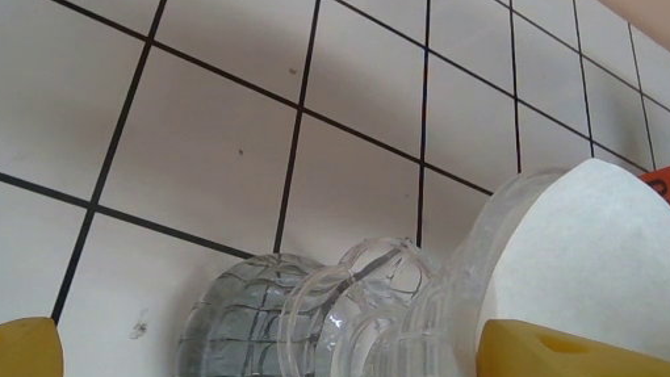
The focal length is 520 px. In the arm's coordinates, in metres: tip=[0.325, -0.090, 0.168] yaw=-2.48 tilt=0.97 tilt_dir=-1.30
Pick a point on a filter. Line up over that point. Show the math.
Filter: pixel (599, 244)
Going straight down, the gripper lands at: (86, 363)
Error right in the picture ≈ 0.097 m
Error up in the picture ≈ 0.027 m
Picture right, in the arm's axes = (cos(yaw), sin(yaw)) = (cos(-2.48), sin(-2.48)) = (-0.789, -0.614)
Picture up, in the arm's axes = (-sin(yaw), cos(yaw)) = (0.614, -0.789)
Move = error right × picture right + error up × picture up = 0.097 × (-0.789, -0.614) + 0.027 × (0.614, -0.789) = (-0.060, -0.081) m
Target = tip + move = (0.325, -0.090) + (-0.060, -0.081) = (0.265, -0.171) m
Distance to move = √((-0.060)² + (-0.081)²) = 0.101 m
Already lined up (within 0.02 m)? 0.101 ≥ 0.02, so no
